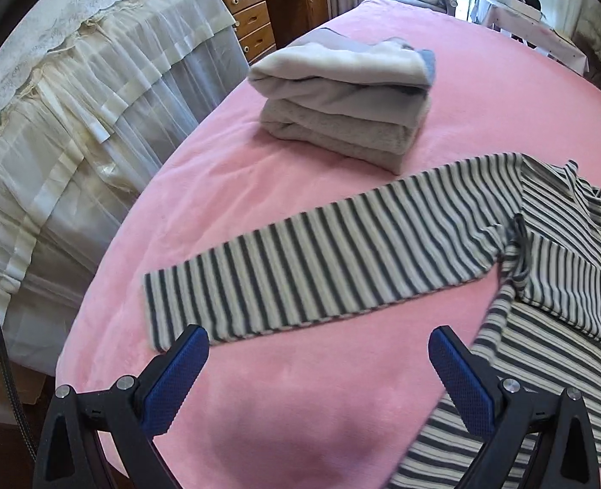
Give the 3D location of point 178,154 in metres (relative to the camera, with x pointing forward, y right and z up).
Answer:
(0.363, -0.191, 0.140)

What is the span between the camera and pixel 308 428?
0.636 ft

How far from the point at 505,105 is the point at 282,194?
484mm

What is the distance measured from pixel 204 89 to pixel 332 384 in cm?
110.5

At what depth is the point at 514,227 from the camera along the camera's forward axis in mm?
237

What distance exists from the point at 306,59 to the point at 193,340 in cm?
26.3

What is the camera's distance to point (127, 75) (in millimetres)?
572

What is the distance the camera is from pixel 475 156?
11.01 inches

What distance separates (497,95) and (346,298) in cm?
52.7

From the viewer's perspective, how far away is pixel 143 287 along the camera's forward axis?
27.0cm

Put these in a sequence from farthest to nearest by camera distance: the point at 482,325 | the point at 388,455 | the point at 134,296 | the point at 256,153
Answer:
the point at 256,153, the point at 134,296, the point at 482,325, the point at 388,455

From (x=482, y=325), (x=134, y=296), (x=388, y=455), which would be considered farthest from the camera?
(x=134, y=296)

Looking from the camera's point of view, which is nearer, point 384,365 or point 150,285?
point 384,365

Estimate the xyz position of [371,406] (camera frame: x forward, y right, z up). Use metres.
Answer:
(0.196, 0.061, -0.143)

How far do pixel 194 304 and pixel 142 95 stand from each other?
80.8 cm

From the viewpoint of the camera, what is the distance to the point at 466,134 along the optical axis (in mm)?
321

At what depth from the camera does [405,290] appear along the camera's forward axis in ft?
0.767

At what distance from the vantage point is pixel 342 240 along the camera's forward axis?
0.866 ft

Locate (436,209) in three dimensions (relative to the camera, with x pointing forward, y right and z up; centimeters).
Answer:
(26.7, 15.2, 4.1)

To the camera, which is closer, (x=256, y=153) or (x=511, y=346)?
(x=511, y=346)

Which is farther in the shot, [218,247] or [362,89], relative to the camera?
[218,247]

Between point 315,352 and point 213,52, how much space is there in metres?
1.134

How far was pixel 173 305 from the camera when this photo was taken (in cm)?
25.6
